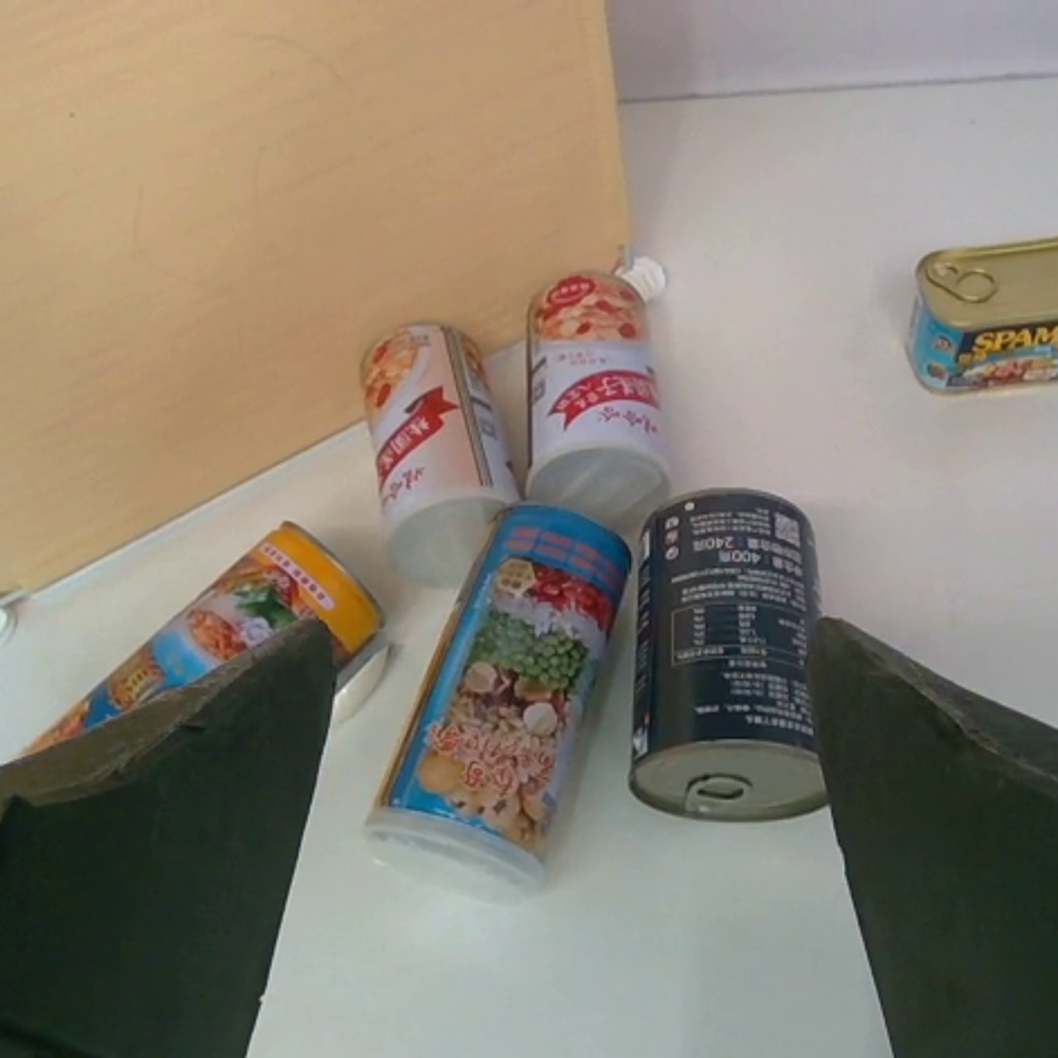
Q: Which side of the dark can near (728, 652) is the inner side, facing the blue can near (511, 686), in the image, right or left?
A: left
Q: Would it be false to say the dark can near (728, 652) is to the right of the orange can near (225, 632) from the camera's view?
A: no
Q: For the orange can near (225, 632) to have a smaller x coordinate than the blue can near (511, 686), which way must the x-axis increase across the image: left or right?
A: right
